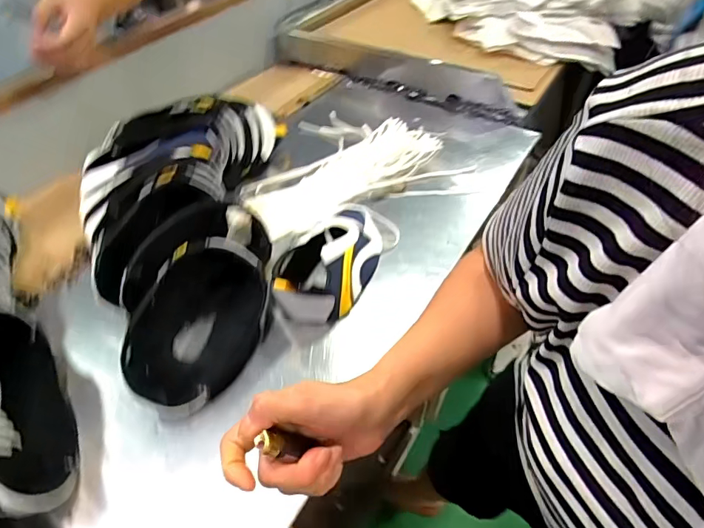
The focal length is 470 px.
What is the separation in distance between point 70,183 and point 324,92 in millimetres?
582

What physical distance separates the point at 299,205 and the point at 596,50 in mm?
884

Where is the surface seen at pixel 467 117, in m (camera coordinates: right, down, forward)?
(0.251, -0.320, 1.027)

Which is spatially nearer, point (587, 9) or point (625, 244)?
point (625, 244)

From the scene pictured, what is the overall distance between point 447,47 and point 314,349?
3.309ft

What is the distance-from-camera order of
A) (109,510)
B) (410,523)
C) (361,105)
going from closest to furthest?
(109,510), (361,105), (410,523)

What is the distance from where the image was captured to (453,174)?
876 mm

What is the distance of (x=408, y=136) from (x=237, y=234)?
0.430m

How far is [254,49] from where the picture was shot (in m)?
1.401

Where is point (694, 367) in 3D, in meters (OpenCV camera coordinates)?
(0.143, 0.044, 0.202)

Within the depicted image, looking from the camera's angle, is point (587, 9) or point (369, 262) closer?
point (369, 262)

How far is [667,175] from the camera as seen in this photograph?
207mm

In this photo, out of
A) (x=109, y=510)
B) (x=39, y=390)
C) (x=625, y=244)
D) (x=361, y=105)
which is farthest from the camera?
(x=361, y=105)

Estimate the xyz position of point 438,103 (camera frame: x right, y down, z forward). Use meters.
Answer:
(0.195, -0.364, 1.062)

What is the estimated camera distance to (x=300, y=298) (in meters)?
0.611

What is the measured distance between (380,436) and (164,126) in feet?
1.996

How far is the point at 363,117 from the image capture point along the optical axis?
1.080 m

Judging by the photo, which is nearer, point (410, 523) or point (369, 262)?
point (369, 262)

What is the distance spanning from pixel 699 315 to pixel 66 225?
0.822m

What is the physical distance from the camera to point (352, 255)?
0.675 m

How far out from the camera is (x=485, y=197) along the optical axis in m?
0.827

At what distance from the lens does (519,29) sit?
3.770ft

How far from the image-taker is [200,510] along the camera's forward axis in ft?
1.640
